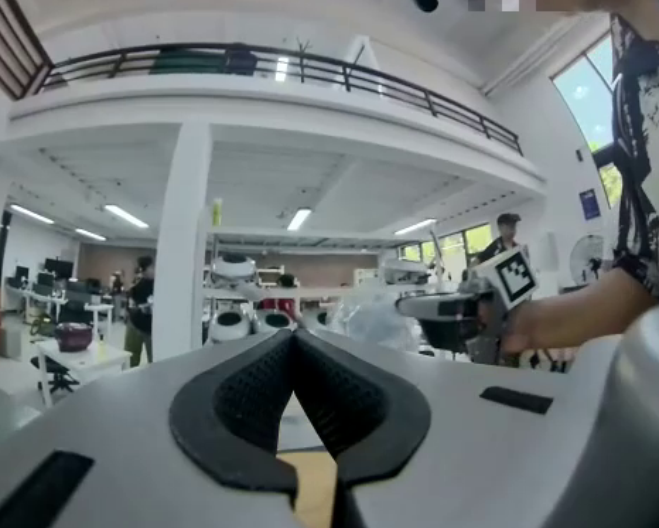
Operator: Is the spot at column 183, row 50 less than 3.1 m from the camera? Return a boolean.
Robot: True
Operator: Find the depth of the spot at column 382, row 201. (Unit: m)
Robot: 3.8 m
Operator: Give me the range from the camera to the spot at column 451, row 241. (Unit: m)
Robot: 5.9 m
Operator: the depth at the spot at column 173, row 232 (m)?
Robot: 1.1 m
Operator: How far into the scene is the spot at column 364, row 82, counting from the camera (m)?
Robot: 2.1 m
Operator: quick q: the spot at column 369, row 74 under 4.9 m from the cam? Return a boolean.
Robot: True
